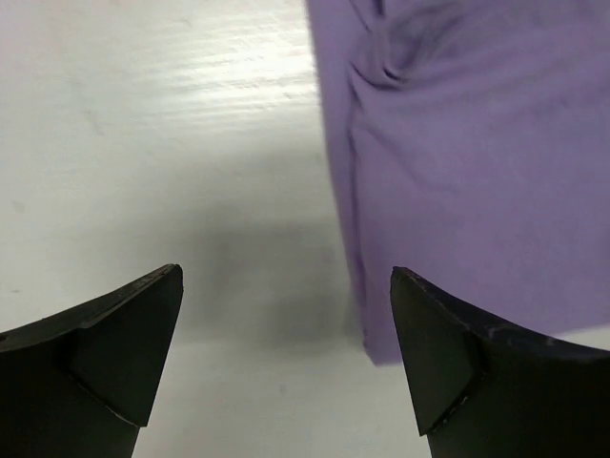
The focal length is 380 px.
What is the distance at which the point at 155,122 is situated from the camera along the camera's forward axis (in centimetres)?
19.9

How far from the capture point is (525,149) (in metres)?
0.214

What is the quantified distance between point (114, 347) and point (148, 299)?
0.022 metres

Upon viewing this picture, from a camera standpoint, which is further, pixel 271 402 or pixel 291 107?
pixel 271 402

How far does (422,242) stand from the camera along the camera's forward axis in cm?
22.6

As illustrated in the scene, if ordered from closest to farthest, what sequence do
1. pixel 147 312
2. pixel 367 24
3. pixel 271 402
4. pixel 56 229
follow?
pixel 147 312 → pixel 367 24 → pixel 56 229 → pixel 271 402

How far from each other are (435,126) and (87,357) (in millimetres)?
196

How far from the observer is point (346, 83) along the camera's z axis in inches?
7.84

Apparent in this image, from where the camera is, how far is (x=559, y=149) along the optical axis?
8.48 inches

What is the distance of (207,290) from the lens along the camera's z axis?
0.744ft

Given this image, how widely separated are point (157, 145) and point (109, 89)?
36mm

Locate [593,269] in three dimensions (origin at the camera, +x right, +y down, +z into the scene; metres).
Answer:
(0.190, 0.024, 0.238)

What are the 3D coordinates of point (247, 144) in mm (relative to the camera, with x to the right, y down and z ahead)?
(-28, -48, 205)

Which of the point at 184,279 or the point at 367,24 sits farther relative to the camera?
the point at 184,279

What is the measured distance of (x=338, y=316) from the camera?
23.7cm

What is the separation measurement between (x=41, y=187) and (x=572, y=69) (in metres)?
0.300

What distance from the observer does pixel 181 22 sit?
0.612 ft

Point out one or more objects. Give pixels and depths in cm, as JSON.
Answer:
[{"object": "shirt", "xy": [477, 162], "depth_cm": 21.5}]
